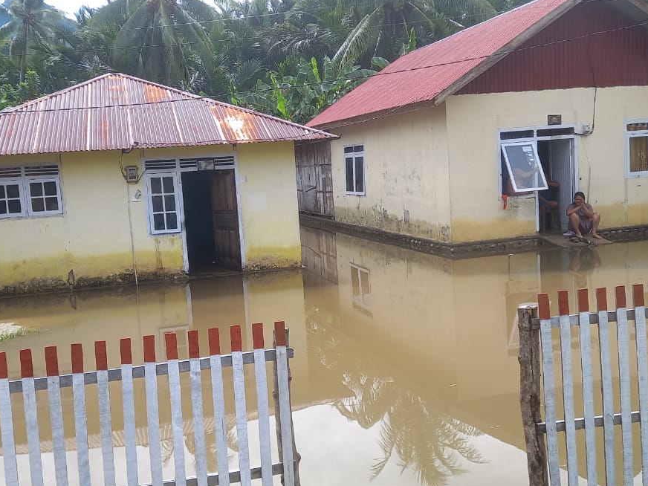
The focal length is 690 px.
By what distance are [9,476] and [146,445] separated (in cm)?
203

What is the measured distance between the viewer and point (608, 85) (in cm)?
1384

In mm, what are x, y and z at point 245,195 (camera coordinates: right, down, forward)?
(-1389, -834, 12098)

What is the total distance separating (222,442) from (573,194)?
39.4ft

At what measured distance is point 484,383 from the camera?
237 inches

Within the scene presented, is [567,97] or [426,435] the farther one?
[567,97]

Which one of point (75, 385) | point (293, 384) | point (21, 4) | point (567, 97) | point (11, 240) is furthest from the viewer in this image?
point (21, 4)

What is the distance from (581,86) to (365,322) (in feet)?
25.9

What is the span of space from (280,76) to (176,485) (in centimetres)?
2489

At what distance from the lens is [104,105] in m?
13.0

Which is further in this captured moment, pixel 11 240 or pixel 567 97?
pixel 567 97

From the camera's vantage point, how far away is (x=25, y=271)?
11.4 m

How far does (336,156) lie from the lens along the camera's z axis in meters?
19.5

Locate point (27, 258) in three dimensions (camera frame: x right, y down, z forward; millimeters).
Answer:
(-5001, 258, 11383)

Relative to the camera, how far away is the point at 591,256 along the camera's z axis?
12.1 meters

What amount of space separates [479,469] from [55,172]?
30.2ft

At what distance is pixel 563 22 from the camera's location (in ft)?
43.6

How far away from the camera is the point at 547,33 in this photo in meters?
13.2

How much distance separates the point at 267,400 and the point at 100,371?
803 mm

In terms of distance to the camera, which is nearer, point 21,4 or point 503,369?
point 503,369

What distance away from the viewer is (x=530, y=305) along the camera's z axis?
136 inches

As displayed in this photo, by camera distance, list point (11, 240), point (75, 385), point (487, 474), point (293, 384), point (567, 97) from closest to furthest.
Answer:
point (75, 385) → point (487, 474) → point (293, 384) → point (11, 240) → point (567, 97)

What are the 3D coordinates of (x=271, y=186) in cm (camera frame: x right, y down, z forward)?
(-93, -101, 1218)
